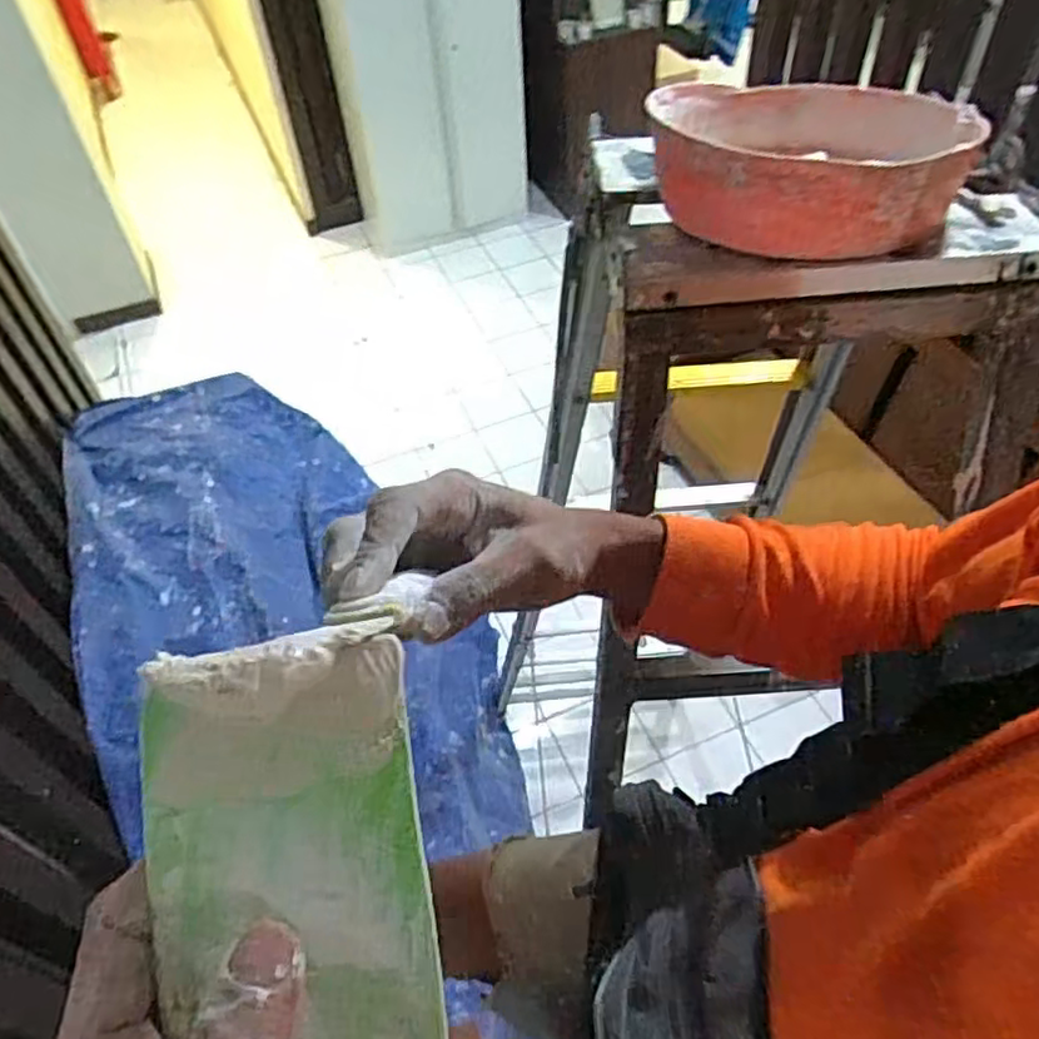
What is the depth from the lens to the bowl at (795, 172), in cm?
53.7
